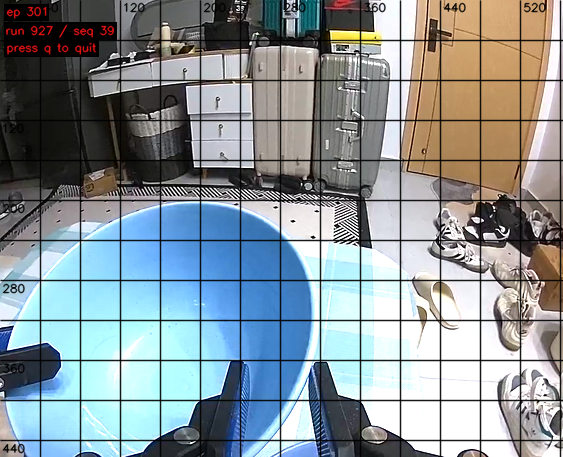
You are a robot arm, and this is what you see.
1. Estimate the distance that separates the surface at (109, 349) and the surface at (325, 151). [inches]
Roughly 62.8 inches in a straight line.
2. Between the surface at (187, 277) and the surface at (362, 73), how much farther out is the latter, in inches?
By about 47.9 inches.
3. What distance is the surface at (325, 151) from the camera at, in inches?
Depth: 65.8 inches.
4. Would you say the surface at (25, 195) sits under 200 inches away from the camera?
yes
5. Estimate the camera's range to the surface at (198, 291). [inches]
8.1 inches from the camera.
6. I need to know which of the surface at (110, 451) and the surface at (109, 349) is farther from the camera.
The surface at (109, 349) is deeper.
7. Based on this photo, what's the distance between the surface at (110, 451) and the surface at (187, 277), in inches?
Around 4.6 inches.
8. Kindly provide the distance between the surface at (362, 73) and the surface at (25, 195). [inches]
roughly 92.9 inches
